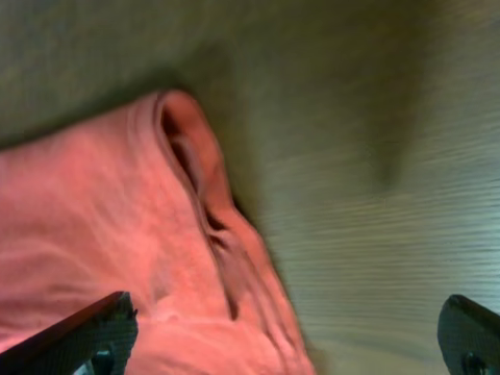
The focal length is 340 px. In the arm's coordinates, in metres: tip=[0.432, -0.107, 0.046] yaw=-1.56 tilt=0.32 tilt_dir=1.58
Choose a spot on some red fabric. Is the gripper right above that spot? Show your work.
Red fabric: pixel (99, 215)
Where the gripper would land: (326, 222)
Gap right in the image ~ -0.124 m
Gap up in the image ~ -0.020 m (measured parallel to the ground, though from here the point appears above the landing spot)
Image right, in the arm's axes = (cos(yaw), sin(yaw)) = (cos(-1.56), sin(-1.56)) = (0.011, -1.000)
Image up, in the arm's axes = (-sin(yaw), cos(yaw)) = (1.000, 0.011)
Move = gap right * image right + gap up * image up = -0.124 * (0.011, -1.000) + (-0.020) * (1.000, 0.011) = (-0.021, 0.124) m
New position = tip + move = (0.432, -0.107) + (-0.021, 0.124) = (0.411, 0.017) m
Length of the move = sqrt((-0.021)**2 + 0.124**2) = 0.126 m
Lined up (within 0.02 m)? 0.126 >= 0.02, so no
